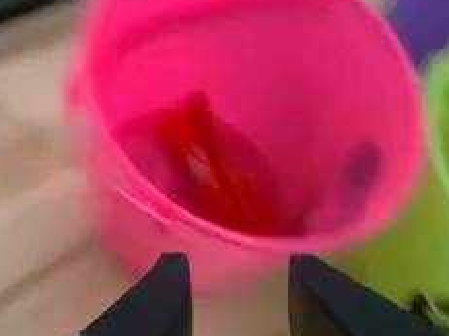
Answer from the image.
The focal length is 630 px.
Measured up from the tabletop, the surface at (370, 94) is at 92 mm.
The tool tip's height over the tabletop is 205 mm.
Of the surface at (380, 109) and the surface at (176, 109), the surface at (380, 109) is higher.
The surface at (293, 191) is 20 mm above the tabletop.
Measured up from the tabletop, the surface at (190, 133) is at 23 mm.
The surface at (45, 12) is 0 mm above the tabletop.
